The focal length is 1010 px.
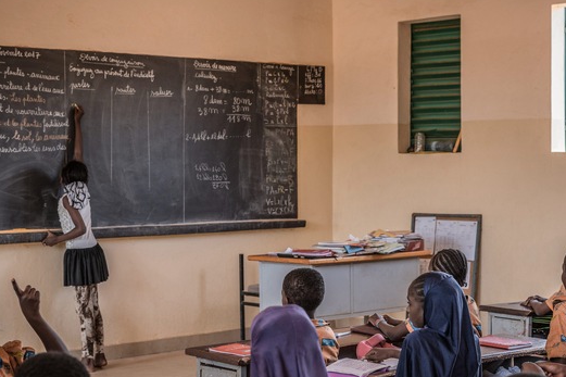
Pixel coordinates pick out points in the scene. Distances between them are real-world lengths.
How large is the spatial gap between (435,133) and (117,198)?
2726 millimetres

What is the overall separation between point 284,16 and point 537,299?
386 cm

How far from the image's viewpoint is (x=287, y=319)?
287 cm

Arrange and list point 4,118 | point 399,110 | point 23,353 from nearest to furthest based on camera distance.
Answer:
point 23,353 → point 4,118 → point 399,110

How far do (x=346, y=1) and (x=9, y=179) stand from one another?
137 inches

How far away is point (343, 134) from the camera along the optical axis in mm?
8944

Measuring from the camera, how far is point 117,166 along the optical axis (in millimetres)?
7532

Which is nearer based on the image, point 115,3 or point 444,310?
point 444,310

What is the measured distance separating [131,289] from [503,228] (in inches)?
114

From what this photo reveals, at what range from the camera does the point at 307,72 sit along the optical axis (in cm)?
878

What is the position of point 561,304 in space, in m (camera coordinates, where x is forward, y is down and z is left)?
(4.07, 0.47, -1.13)

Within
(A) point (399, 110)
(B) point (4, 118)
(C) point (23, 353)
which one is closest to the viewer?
(C) point (23, 353)

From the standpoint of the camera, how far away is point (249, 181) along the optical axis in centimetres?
837

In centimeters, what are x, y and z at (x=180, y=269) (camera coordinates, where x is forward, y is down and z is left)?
(797, 64, 80)

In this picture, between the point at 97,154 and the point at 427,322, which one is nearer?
the point at 427,322

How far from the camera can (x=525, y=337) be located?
5.11 metres

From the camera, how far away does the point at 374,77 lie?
8.69 metres

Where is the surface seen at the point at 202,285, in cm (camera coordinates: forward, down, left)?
(812, 77, 64)

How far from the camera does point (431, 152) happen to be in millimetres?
8365

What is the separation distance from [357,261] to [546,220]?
159 centimetres

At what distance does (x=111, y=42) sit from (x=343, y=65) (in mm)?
2290

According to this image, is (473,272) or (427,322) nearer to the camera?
(427,322)

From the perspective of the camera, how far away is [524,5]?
25.0 feet
